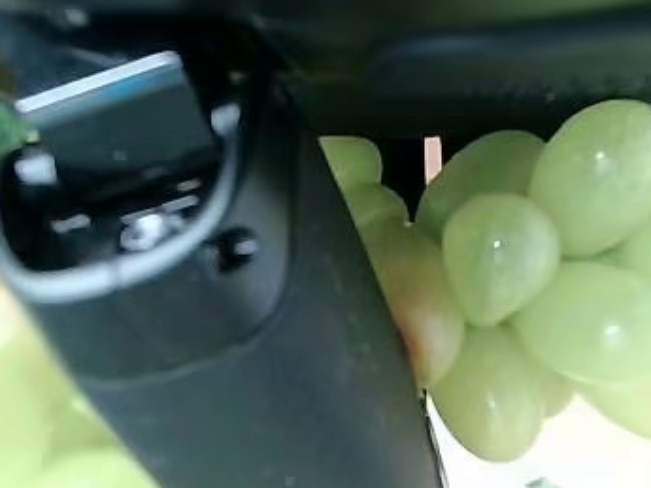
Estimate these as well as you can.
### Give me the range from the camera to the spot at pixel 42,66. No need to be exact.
approx. 6cm

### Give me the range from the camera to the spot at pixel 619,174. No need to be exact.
approx. 8cm

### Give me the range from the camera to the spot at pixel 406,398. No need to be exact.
approx. 8cm

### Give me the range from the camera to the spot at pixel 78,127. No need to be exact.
approx. 6cm

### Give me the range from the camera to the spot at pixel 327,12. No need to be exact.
approx. 5cm

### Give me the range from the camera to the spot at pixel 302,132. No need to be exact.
approx. 6cm

